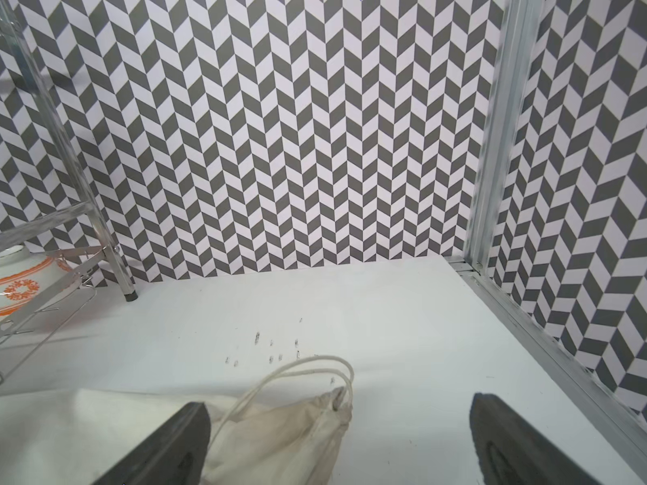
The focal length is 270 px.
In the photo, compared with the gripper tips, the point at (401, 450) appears lower.
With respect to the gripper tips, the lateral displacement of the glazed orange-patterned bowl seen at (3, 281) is 36.9 cm to the left.
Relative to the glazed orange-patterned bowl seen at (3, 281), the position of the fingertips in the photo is lower.
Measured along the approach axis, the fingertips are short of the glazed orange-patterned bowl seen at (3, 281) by 20.1 cm.
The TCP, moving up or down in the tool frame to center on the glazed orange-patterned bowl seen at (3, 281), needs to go 8.2 cm down.
